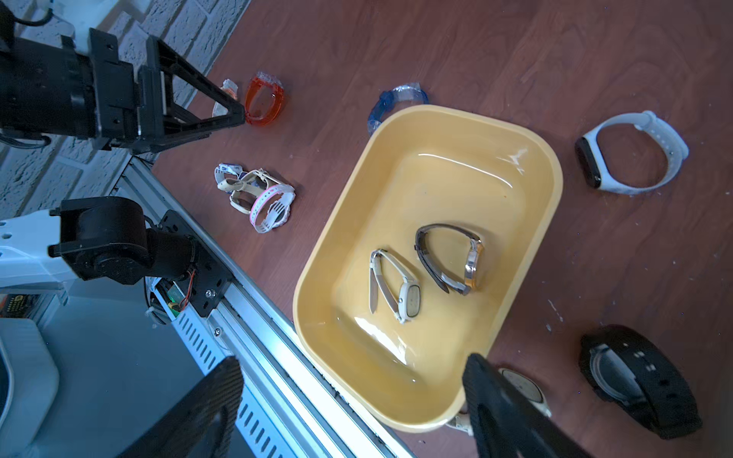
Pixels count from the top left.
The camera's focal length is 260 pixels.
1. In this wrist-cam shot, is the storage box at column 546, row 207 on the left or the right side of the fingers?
Right, no doubt.
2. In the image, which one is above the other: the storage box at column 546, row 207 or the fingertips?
The storage box at column 546, row 207 appears above the fingertips in the image.
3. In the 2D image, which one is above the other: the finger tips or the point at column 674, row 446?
In the 2D image, the finger tips are above the point at column 674, row 446.
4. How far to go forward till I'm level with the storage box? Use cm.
Estimated 11.4 cm.
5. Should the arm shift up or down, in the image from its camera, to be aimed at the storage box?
It has to go up to point at the storage box.
